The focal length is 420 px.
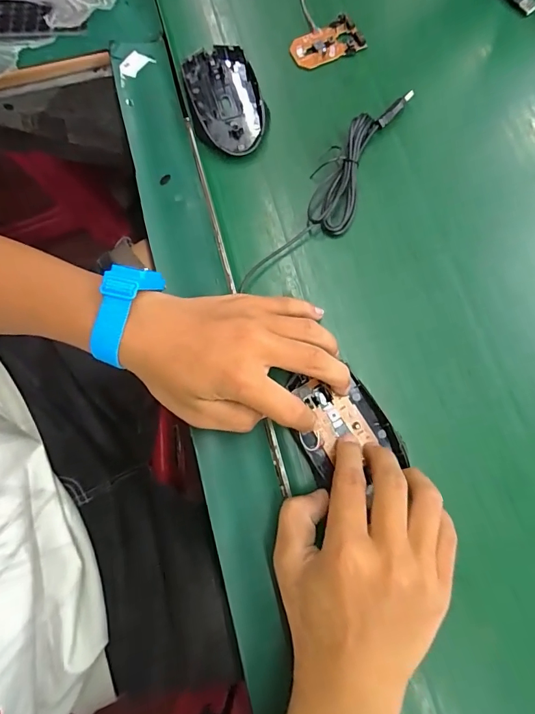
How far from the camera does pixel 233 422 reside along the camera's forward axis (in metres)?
0.272

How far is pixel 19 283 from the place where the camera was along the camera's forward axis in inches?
11.24

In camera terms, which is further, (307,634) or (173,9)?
(173,9)

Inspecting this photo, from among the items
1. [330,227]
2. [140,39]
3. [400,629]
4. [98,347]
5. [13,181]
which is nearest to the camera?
[400,629]

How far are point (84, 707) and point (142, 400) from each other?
28.1cm

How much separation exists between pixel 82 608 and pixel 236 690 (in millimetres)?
435

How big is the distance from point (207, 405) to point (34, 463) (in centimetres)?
22.5

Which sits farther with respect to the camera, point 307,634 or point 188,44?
point 188,44

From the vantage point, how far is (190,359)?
0.260 meters

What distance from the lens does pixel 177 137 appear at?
1.138 ft

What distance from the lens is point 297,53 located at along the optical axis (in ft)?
1.168

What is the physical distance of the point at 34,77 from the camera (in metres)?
0.370

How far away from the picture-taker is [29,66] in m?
0.362

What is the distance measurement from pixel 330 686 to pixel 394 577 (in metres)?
0.062

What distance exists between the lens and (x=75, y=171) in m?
0.920

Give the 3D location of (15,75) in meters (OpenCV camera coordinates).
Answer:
(-0.231, -0.261, 0.365)

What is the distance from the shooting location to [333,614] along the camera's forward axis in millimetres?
227

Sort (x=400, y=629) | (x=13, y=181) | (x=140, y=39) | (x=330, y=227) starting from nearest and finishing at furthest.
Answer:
(x=400, y=629) < (x=330, y=227) < (x=140, y=39) < (x=13, y=181)

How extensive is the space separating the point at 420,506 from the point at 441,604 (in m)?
0.050

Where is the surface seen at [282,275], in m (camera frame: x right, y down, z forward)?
(0.013, -0.068, 0.330)

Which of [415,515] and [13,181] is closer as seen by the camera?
[415,515]

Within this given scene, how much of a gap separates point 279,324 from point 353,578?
0.147 meters

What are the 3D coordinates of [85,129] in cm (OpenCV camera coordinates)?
(-21.6, -27.1, 47.4)
